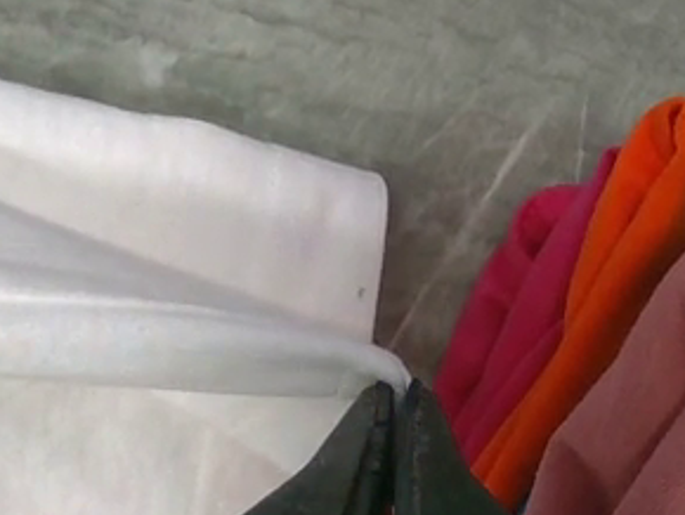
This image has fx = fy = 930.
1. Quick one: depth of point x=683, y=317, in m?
About 0.145m.
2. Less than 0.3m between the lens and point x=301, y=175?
Yes.
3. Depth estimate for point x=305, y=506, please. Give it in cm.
About 9.5cm.
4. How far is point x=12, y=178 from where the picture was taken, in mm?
About 180mm.
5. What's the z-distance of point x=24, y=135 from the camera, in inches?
About 7.1in.
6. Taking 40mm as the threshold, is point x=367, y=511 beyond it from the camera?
Yes.
